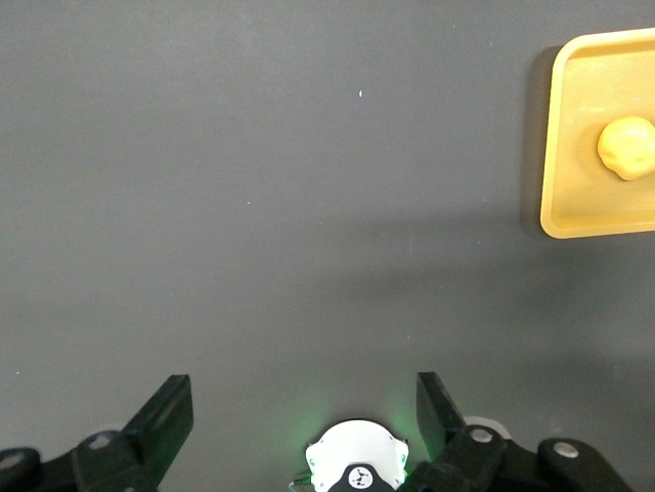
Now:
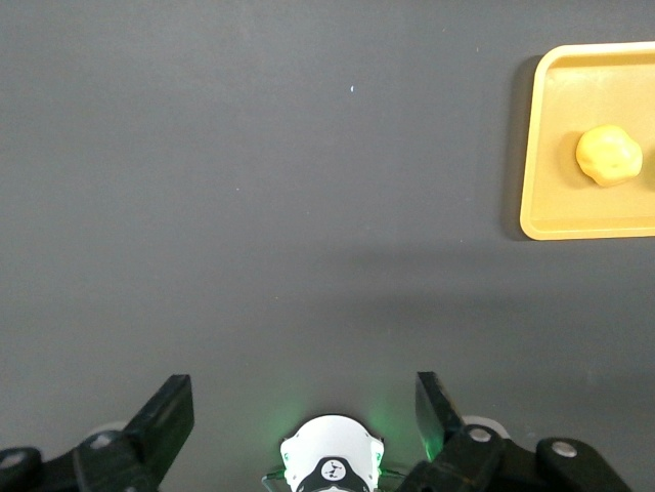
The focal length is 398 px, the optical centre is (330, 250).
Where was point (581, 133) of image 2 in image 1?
[603, 126]
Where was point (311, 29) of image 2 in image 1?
[315, 34]
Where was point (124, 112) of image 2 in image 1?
[129, 131]
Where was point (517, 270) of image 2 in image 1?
[538, 268]
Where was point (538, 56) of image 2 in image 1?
[556, 48]
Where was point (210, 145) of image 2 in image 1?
[218, 159]
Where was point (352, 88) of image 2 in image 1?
[360, 93]
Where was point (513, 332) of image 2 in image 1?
[535, 331]
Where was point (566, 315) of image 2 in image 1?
[590, 311]
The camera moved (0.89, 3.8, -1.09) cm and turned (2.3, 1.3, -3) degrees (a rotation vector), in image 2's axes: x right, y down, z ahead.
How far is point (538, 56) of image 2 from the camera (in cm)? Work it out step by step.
Same point in image 1: (556, 48)
Lens distortion: small
With the camera's turn undone = (556, 48) rotated by (-2.3, -1.3, 3) degrees = (550, 81)
Shift in y = 81 - 56 = 25 px
Pixels from centre = 81 - 250 = -169 px
Depth = (focal length · move down - pixels from centre · move ahead) / shift = (398 · 3.8 - (-169) · (-1.09)) / 25 = (1512.4 - 184.21) / 25 = 1328.19 / 25 = 53.1 cm
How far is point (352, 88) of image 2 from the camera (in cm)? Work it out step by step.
Same point in image 1: (360, 93)
Lens distortion: small
With the camera's turn undone = (360, 93) rotated by (-2.3, -1.3, 3) degrees = (358, 113)
Shift in y = 113 - 88 = 25 px
Pixels from centre = 113 - 250 = -137 px
Depth = (focal length · move down - pixels from centre · move ahead) / shift = (398 · 3.8 - (-137) · (-1.09)) / 25 = (1512.4 - 149.33) / 25 = 1363.07 / 25 = 54.5 cm
